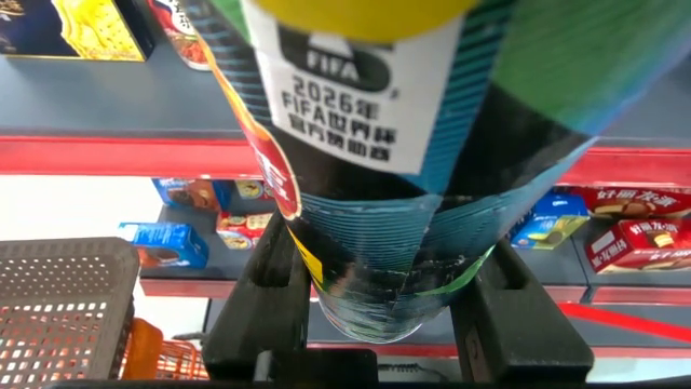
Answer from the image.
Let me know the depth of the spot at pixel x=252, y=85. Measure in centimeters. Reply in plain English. Looking through the camera, the spot at pixel x=252, y=85 is about 4 centimeters away.
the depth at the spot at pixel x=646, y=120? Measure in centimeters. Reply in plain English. In this image, the depth of the spot at pixel x=646, y=120 is roughly 34 centimeters.
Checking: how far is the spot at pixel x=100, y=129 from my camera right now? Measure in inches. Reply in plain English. The estimated depth of the spot at pixel x=100, y=129 from the camera is 12 inches.
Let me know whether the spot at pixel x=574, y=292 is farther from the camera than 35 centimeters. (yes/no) yes
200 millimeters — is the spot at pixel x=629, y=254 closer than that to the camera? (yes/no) no
